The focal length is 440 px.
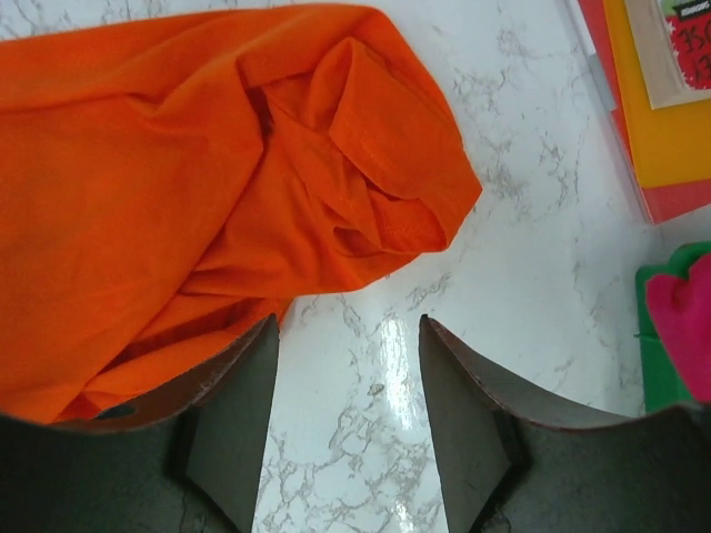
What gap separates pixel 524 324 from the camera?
31.5 cm

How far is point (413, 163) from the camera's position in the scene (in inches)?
10.40

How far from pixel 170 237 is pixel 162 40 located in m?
0.13

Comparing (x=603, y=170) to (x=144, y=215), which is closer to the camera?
(x=144, y=215)

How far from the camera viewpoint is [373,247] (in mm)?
270

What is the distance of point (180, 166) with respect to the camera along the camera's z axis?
0.967 ft

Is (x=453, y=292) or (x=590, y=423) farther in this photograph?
(x=453, y=292)

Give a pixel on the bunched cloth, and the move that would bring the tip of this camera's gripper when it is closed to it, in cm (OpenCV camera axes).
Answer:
(200, 189), offset (-10.1, -7.3, 14.3)

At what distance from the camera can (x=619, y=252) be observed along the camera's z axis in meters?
0.32

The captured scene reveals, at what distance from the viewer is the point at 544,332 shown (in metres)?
0.32

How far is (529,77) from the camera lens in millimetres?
317

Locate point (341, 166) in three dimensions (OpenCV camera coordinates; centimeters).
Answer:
(-0.7, -6.0, 25.6)

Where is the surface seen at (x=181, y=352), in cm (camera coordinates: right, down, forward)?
(-10.8, 5.4, 27.3)

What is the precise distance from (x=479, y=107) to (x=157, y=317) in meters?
0.27

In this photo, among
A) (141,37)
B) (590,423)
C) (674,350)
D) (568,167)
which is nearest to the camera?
(590,423)

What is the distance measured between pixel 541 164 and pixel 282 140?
0.617 ft

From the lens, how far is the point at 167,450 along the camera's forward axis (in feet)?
0.20

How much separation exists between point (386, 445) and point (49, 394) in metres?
0.22
